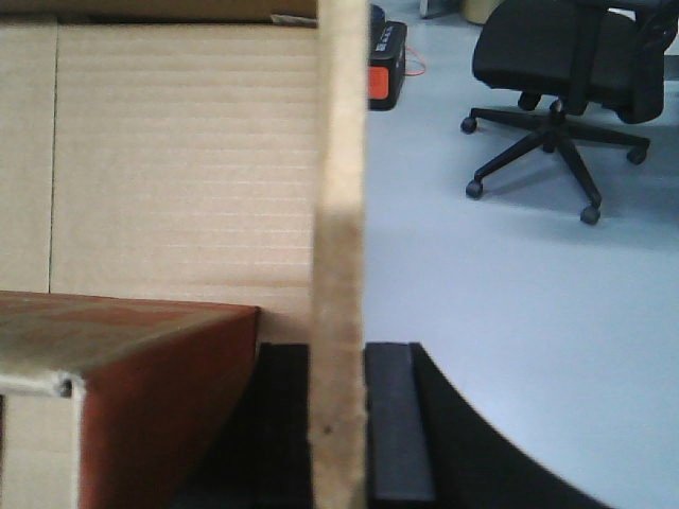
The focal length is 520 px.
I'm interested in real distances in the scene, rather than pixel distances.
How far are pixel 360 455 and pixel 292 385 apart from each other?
0.069 ft

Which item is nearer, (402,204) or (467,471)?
(467,471)

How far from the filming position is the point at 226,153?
271 millimetres

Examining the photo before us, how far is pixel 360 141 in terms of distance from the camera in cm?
8.4

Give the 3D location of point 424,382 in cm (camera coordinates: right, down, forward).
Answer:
(1.5, 2.5, 9.3)

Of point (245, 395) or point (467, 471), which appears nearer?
point (467, 471)

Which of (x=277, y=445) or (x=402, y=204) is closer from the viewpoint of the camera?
(x=277, y=445)

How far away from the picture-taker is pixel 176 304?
242 mm

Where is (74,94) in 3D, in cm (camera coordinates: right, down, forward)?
(-13.9, -7.5, 27.8)

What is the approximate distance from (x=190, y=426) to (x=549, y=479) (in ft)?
0.438

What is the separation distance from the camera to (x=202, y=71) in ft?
0.898

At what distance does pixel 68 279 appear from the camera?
270mm

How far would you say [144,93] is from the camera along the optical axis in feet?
0.905

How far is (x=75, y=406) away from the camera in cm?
11.5

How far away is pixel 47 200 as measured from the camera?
0.276m

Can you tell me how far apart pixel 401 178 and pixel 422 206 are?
0.089 metres

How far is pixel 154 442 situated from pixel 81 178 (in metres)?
0.173
